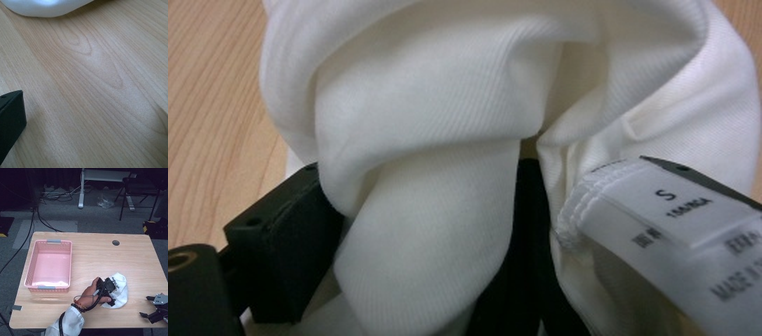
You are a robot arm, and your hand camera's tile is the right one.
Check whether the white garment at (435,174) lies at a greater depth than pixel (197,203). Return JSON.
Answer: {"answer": false}
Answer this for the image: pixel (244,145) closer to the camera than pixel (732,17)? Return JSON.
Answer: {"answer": true}
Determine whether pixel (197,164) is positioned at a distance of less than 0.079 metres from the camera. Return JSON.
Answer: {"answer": false}
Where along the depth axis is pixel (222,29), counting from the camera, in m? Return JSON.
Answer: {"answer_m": 0.135}
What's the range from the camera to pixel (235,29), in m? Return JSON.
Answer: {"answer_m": 0.135}
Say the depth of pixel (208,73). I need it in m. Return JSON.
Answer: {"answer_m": 0.131}
